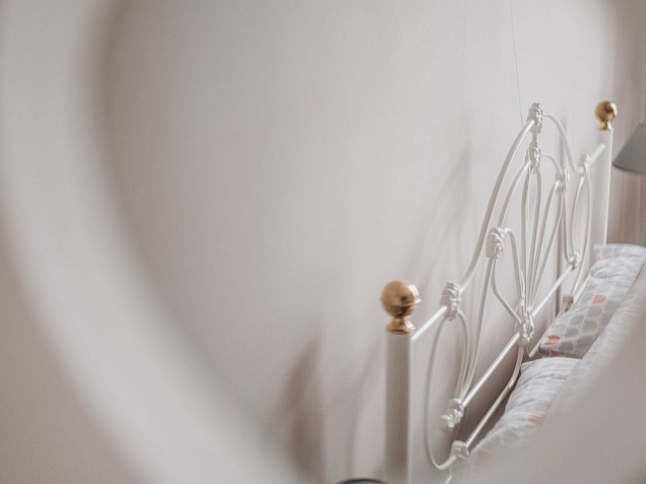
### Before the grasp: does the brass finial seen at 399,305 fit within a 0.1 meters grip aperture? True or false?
True.

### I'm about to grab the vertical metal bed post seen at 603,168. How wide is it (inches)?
2.2 inches.

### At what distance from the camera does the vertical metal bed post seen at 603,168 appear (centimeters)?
403.1 centimeters.

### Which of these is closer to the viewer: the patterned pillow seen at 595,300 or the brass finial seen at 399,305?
The brass finial.

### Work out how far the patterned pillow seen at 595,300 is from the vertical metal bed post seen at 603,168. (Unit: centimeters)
74.2 centimeters.

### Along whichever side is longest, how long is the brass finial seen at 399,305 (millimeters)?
111 millimeters.

